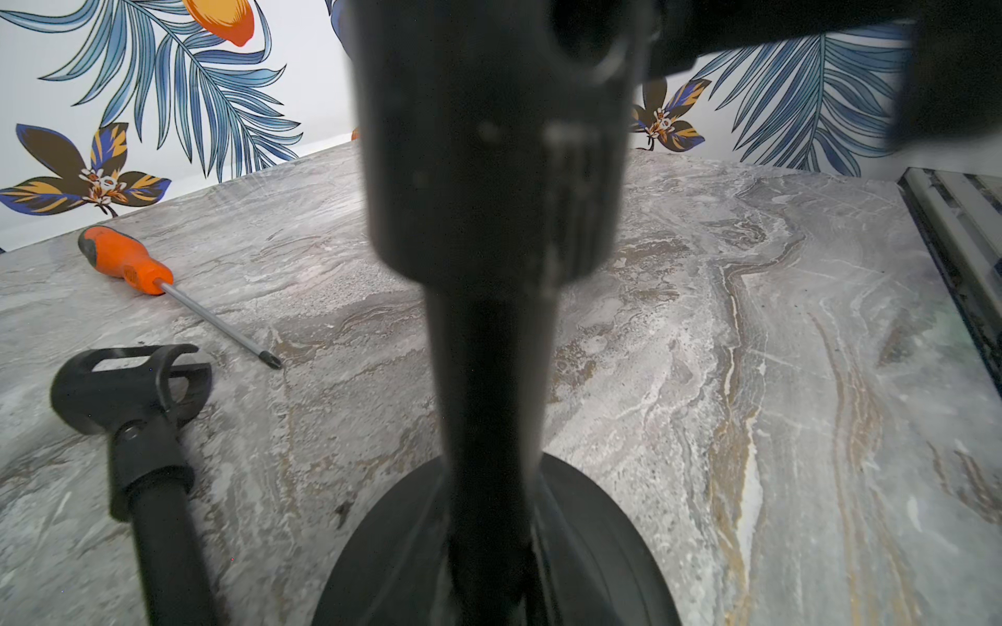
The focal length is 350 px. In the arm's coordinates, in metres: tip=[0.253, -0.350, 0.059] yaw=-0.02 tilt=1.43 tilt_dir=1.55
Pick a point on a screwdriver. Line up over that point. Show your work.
Screwdriver: at (116, 255)
Going straight down, the gripper lands at: (500, 573)
Error right in the picture: about -0.285 m
Error up in the picture: about 0.183 m
Picture right, in the arm's axes = (cos(yaw), sin(yaw)) = (cos(-0.02), sin(-0.02)) = (1.000, -0.020)
Picture up, in the arm's axes = (-sin(yaw), cos(yaw)) = (0.020, 1.000)
Move = error right * picture right + error up * picture up = -0.285 * (1.000, -0.020) + 0.183 * (0.020, 1.000) = (-0.281, 0.189) m
New position = tip + move = (0.253, -0.350) + (-0.281, 0.189) = (-0.028, -0.161) m
Distance to move = sqrt((-0.281)^2 + 0.189^2) = 0.339 m
Lined up before the move (within 0.02 m)? 0.339 >= 0.02, so no
